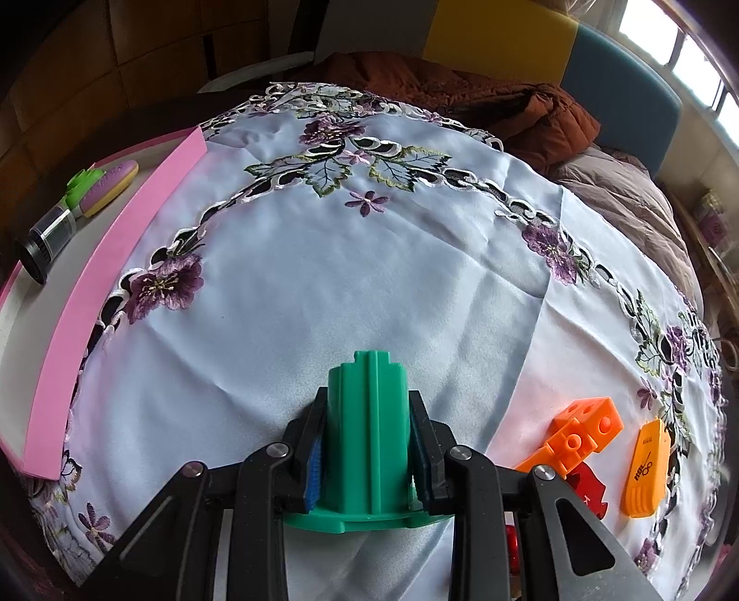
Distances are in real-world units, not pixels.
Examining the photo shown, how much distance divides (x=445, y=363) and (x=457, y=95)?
0.543m

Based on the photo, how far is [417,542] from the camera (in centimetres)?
9.6

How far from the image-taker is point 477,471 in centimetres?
6.9

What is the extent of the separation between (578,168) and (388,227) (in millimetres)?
462

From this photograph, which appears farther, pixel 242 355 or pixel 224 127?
pixel 224 127

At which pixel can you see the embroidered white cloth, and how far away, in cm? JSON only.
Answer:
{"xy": [392, 258], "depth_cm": 16.3}

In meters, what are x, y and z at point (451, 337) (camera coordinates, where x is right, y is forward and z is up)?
(0.044, 0.144, -0.007)

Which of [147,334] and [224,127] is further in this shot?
[224,127]

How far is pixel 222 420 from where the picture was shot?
11.1cm

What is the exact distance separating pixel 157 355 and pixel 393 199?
0.179 metres

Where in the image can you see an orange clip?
[643, 468]

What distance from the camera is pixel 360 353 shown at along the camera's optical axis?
0.303ft

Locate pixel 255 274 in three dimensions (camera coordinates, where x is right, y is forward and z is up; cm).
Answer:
(-6.2, 14.7, 2.7)

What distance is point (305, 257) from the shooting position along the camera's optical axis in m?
0.156

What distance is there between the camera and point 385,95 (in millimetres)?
405

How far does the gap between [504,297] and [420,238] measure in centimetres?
6.5

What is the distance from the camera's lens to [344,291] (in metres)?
0.149

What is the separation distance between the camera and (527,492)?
0.063 metres

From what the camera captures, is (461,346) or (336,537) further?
(461,346)
